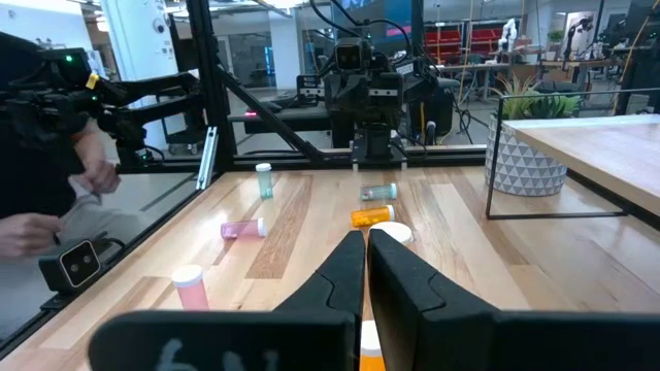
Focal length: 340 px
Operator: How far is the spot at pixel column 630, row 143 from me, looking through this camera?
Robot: around 32.9 centimetres
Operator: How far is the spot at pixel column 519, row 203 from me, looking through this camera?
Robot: around 55.0 centimetres
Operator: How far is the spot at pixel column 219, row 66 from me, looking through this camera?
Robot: around 72.0 centimetres
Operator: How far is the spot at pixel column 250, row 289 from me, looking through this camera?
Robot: around 38.6 centimetres
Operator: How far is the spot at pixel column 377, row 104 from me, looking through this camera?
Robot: around 57.9 centimetres
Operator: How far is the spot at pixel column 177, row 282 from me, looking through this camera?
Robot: around 30.3 centimetres
